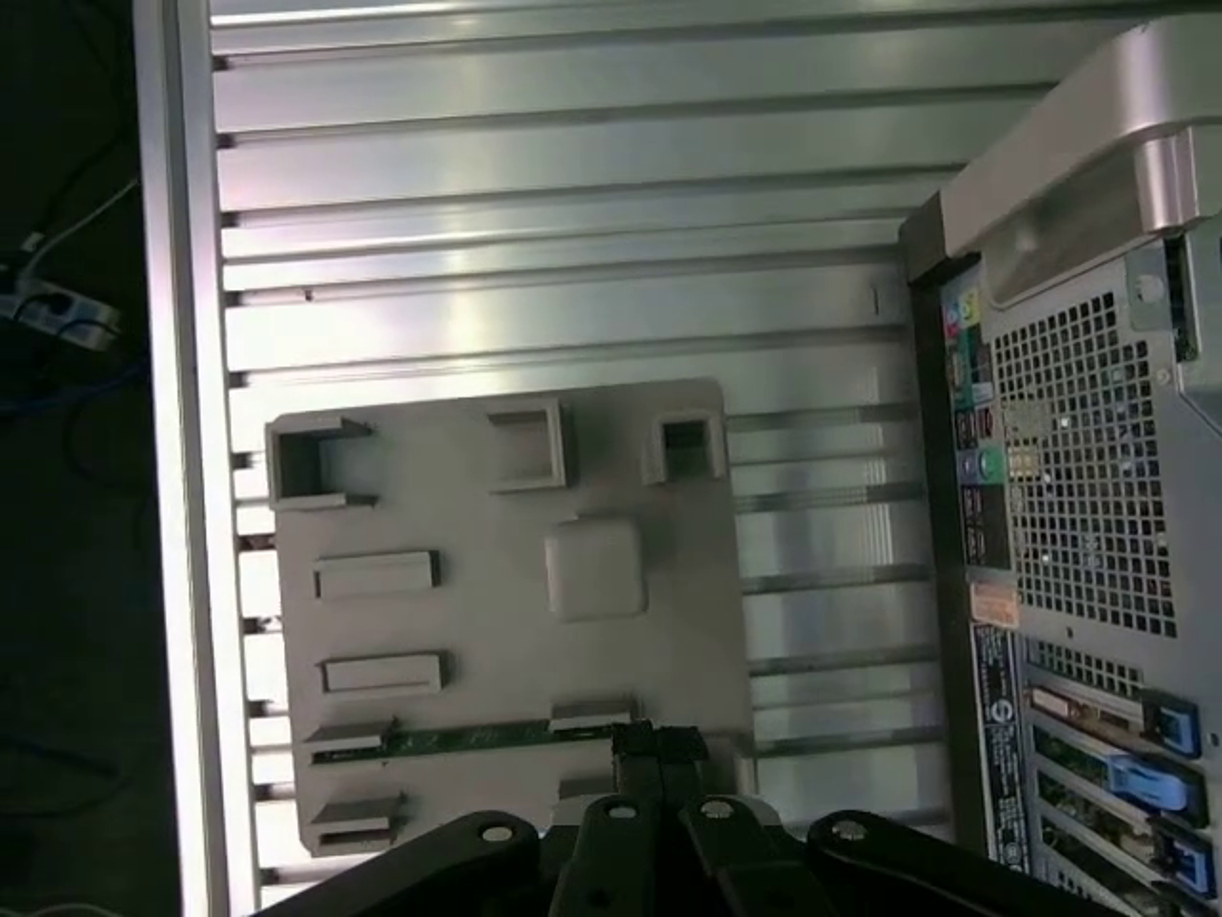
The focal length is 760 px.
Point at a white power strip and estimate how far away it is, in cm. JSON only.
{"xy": [52, 306], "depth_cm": 115.4}
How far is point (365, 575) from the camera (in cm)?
34.7
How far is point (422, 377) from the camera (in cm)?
36.8
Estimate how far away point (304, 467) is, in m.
0.343
